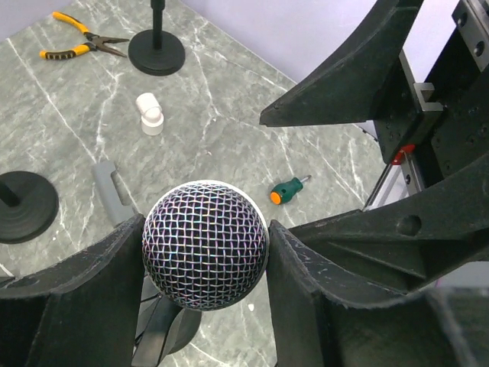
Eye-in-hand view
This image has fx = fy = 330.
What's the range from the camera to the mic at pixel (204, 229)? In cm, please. 11.8 cm.
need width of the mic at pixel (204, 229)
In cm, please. 4.7 cm.
